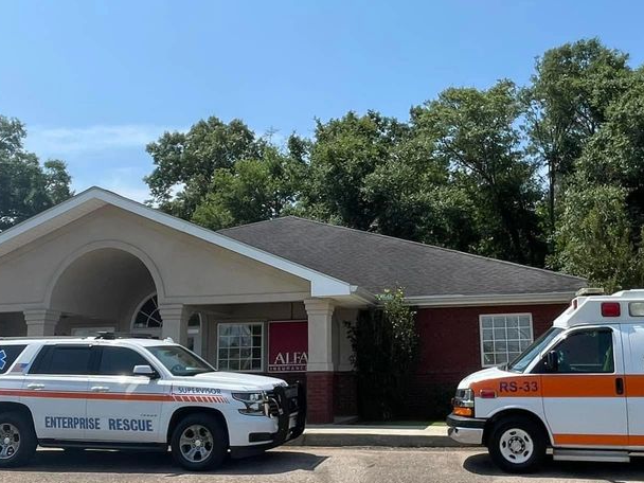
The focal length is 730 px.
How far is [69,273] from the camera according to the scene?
17.7 meters

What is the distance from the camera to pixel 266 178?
1745 inches

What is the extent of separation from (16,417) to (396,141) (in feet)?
120

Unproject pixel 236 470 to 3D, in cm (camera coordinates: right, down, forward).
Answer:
(-120, 328, 1070)

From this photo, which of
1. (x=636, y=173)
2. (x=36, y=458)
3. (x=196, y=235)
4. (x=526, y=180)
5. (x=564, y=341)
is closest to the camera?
(x=564, y=341)

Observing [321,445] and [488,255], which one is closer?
[321,445]

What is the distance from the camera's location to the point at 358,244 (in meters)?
21.8

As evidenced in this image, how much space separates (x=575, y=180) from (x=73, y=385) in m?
23.0

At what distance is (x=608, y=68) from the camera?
34450mm

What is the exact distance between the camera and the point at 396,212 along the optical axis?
37054mm

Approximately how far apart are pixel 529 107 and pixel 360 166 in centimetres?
1011

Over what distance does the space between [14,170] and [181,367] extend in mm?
48492

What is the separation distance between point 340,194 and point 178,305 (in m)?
22.7

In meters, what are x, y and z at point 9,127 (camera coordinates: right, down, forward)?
(-23.88, -8.80, 58.21)

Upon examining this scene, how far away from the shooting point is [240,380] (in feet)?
37.3

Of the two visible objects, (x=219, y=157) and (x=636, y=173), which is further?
(x=219, y=157)

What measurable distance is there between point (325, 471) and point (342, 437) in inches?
112

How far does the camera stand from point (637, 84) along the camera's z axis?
26.5 meters

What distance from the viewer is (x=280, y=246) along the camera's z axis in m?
21.2

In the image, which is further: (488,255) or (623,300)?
(488,255)

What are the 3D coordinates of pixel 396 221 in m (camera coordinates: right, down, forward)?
(3.84, -1.01, 37.01)

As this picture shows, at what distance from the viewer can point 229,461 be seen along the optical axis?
1160cm

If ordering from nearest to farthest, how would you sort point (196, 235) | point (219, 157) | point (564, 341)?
point (564, 341), point (196, 235), point (219, 157)
